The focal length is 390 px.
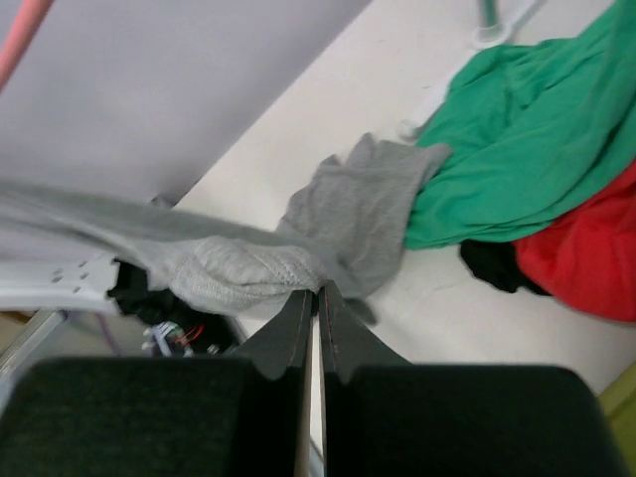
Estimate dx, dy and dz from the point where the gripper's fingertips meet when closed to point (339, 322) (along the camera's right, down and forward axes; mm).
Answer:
(7, 3, -50)

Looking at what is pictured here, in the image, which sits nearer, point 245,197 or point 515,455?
point 515,455

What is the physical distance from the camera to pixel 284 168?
660 mm

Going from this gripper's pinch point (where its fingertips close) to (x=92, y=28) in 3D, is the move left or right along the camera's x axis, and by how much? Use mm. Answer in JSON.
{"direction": "left", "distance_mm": 340}

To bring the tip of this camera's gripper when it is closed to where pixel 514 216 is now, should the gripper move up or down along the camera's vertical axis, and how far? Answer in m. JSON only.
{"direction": "up", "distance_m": 0.045}

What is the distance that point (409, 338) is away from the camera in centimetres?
43.9

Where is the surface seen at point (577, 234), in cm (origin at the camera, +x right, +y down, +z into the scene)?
(23.2, -0.9, 34.4)

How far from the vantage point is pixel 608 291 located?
0.335 m

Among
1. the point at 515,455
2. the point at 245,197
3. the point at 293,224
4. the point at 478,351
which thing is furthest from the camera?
the point at 245,197

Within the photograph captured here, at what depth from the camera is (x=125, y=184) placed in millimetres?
745

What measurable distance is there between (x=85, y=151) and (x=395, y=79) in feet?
1.783

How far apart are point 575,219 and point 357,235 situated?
25.3 centimetres

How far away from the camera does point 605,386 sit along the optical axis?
34.1 centimetres

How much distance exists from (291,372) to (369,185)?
497mm

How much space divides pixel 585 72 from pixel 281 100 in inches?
19.98

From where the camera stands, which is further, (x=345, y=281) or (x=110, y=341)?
(x=110, y=341)

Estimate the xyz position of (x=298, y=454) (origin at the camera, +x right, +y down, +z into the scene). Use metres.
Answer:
(-0.004, 0.039, 0.072)

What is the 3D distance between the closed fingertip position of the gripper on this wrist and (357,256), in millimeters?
357

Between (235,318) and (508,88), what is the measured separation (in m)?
0.468

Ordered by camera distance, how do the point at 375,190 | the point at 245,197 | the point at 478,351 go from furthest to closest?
1. the point at 245,197
2. the point at 375,190
3. the point at 478,351

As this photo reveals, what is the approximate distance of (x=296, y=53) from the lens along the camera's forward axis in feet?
2.567

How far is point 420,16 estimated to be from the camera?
662mm

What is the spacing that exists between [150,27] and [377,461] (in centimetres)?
74.5

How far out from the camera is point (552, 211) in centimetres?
35.4

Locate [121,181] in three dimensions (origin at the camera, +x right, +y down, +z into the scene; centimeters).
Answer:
(-37.8, -12.0, 73.8)

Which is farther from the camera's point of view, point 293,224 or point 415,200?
point 293,224

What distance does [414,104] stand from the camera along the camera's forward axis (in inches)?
23.00
